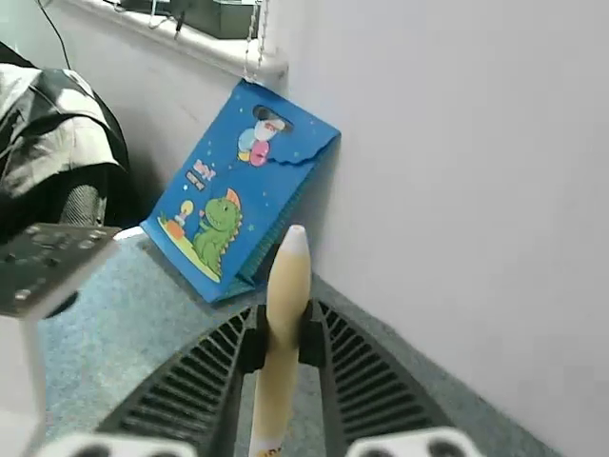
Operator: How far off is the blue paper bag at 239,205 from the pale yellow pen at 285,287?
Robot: About 0.440 metres.
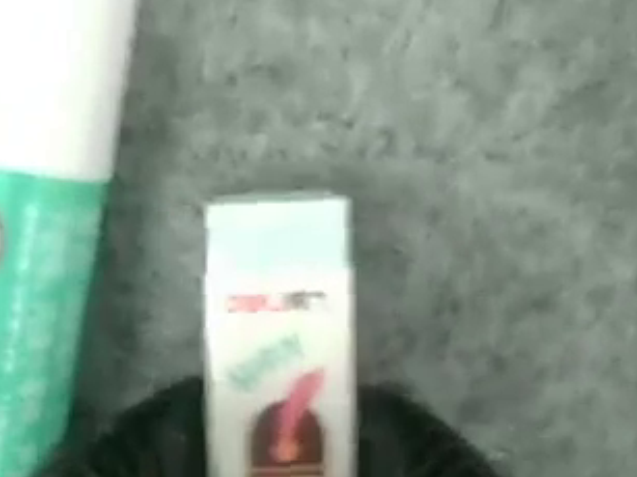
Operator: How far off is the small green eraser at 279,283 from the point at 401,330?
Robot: About 0.027 metres.
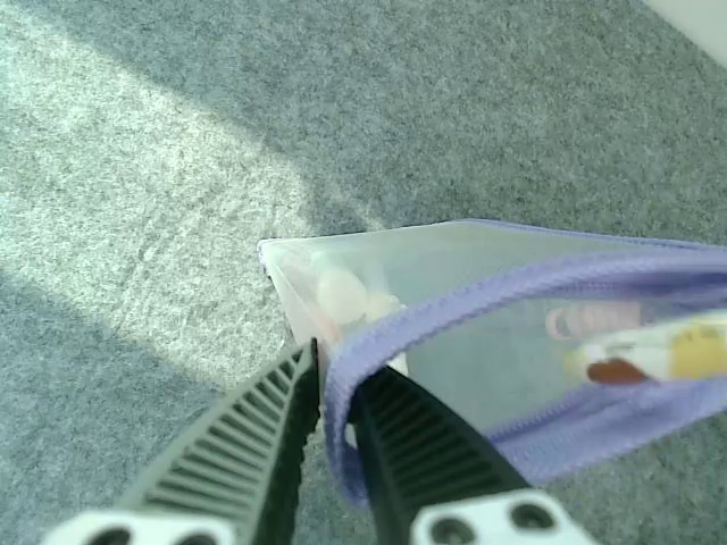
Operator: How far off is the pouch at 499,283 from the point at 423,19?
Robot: About 0.285 metres.
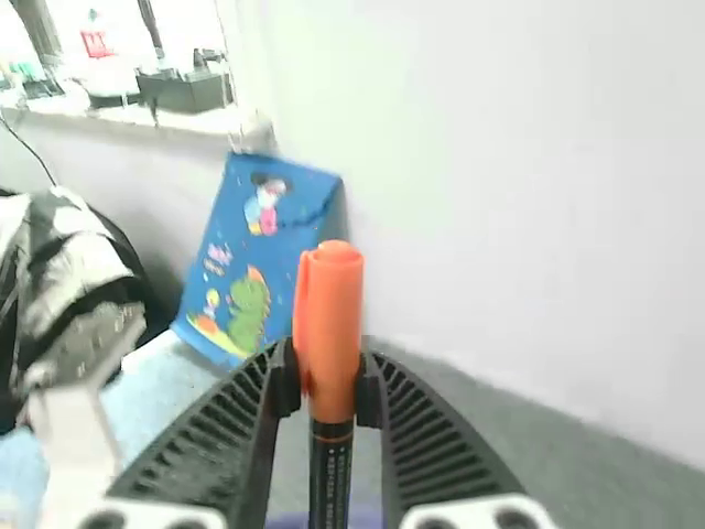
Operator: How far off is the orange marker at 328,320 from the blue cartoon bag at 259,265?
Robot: About 0.518 metres.
